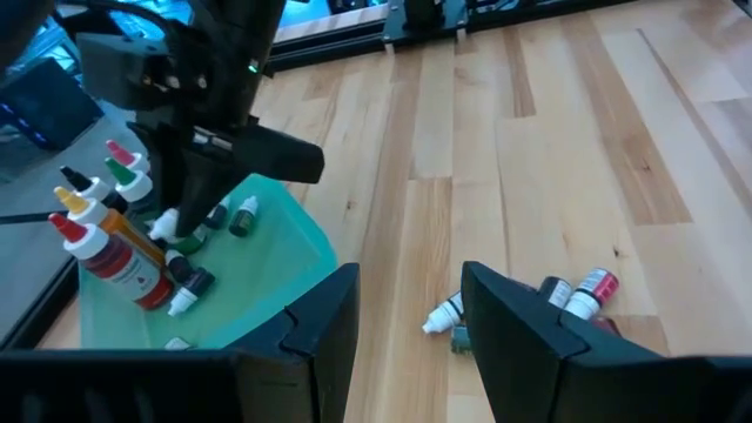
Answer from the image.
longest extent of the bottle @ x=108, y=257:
117 millimeters
